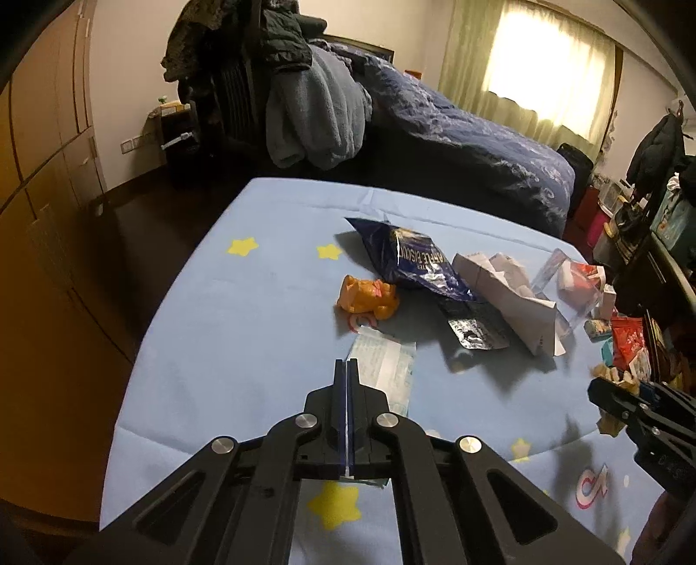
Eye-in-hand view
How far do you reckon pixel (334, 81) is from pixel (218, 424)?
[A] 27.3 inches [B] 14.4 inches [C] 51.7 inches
A
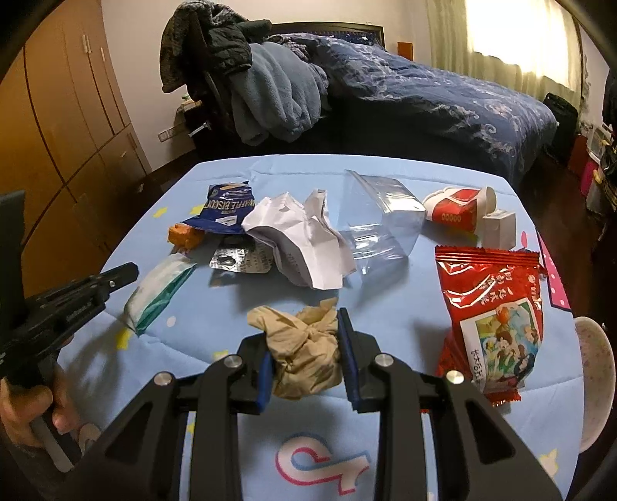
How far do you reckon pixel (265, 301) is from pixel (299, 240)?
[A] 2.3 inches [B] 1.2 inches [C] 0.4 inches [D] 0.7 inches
A
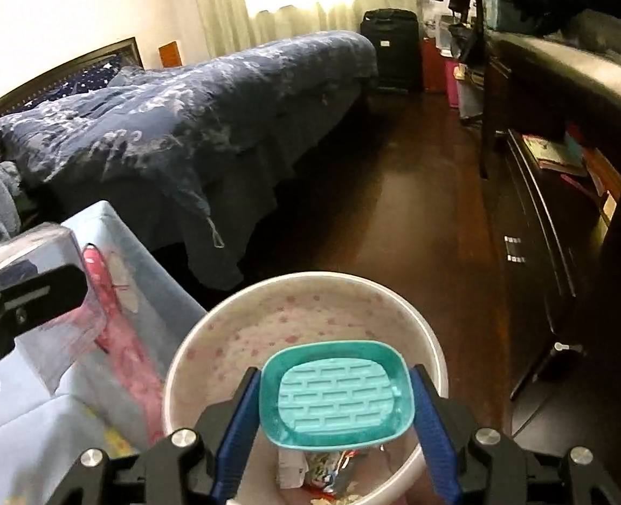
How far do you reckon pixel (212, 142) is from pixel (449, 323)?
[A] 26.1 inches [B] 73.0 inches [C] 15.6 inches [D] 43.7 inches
A
